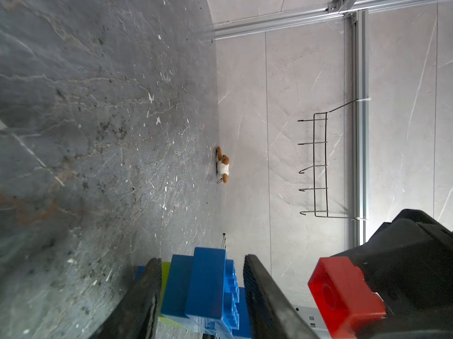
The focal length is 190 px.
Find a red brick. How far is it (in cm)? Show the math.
Pixel: (343, 296)
Edge pixels: (319, 310), (364, 279)
Size in the image = √((364 − 319)² + (310 − 279)²) = 55 px
Physical size ≈ 3.2 cm
Distance = focal length × physical size ÷ size in the image = 190 × 3.2 ÷ 55 = 11.1 cm
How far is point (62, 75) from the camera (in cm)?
9.6
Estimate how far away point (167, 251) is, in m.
0.22
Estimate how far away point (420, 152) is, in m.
0.63
